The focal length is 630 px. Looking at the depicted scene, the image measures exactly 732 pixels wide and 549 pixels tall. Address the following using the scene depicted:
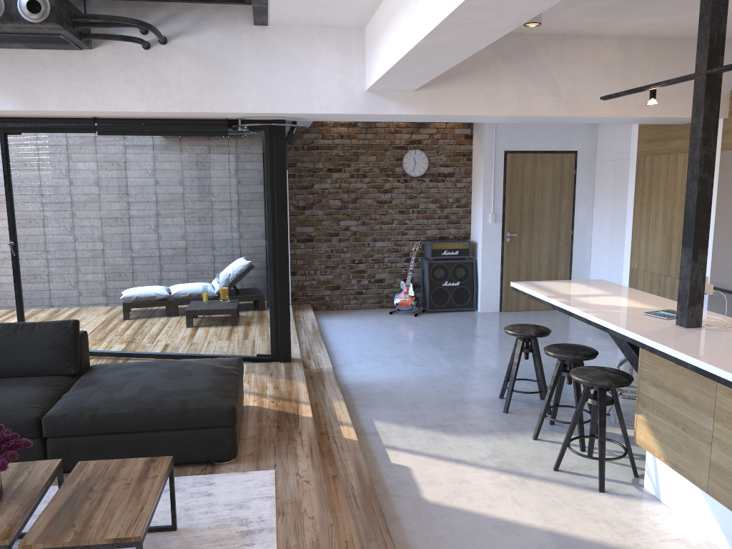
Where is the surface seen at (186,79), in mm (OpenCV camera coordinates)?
(-1284, -1467, 4545)

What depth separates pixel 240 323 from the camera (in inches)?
218

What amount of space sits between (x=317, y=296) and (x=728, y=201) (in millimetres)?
5033

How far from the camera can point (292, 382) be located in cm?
497

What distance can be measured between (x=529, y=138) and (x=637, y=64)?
10.5 feet

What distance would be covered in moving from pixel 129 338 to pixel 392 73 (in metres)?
3.40

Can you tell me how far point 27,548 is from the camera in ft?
7.01

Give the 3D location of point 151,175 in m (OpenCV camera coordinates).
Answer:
(-1.84, -0.93, 5.44)

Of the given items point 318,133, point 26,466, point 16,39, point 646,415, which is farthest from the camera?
point 318,133

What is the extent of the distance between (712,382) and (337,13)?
10.5 ft

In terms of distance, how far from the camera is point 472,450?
13.7 ft

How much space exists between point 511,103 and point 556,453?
264 cm

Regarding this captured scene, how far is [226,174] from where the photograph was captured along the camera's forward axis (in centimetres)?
535

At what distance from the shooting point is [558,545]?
309 centimetres

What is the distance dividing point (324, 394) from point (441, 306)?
382 centimetres

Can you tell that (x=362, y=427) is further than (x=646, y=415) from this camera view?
Yes

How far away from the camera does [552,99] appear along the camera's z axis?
4.97 m

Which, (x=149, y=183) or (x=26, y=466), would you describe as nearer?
(x=26, y=466)

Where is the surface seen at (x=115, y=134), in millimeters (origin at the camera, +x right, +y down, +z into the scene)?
(-1962, -1171, 4964)

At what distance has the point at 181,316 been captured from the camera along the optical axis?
5612 mm

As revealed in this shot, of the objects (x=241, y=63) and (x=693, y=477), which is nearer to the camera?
(x=693, y=477)

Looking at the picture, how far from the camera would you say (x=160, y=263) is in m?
5.56

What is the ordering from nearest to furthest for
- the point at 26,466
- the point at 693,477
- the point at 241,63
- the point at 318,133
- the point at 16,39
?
the point at 26,466 → the point at 693,477 → the point at 16,39 → the point at 241,63 → the point at 318,133
